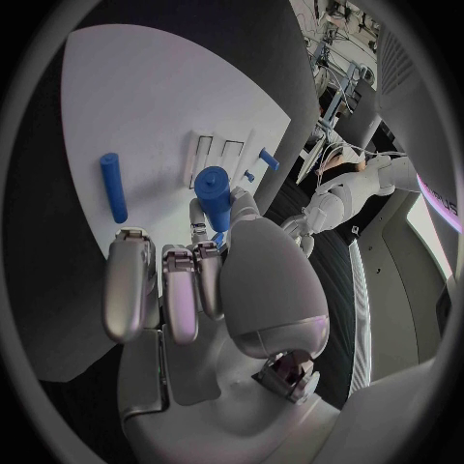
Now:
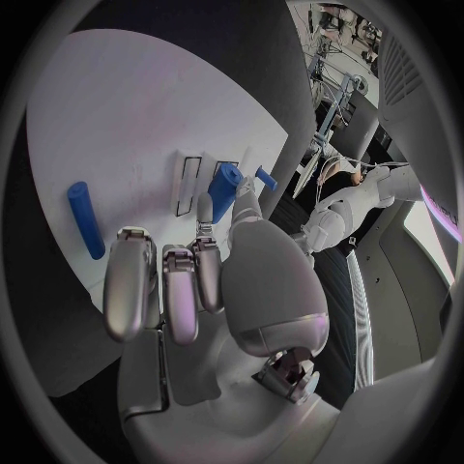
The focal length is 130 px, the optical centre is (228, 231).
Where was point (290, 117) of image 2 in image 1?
[292, 102]
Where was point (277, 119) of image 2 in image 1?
[280, 104]
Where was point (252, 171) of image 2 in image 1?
[256, 152]
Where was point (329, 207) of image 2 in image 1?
[329, 190]
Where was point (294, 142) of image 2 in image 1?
[296, 127]
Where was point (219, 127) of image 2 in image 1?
[228, 111]
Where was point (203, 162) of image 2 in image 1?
[214, 141]
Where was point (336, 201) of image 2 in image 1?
[337, 185]
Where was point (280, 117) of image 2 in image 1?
[283, 102]
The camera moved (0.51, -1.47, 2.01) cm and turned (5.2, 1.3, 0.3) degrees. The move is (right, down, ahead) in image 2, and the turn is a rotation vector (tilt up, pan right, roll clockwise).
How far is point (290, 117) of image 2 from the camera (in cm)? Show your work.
Match in image 1: (292, 102)
Lens distortion: too large to triangulate
Depth by eye ≈ 22.9 cm
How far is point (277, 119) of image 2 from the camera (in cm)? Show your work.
Match in image 1: (280, 104)
Lens distortion: too large to triangulate
Depth by eye ≈ 19.8 cm
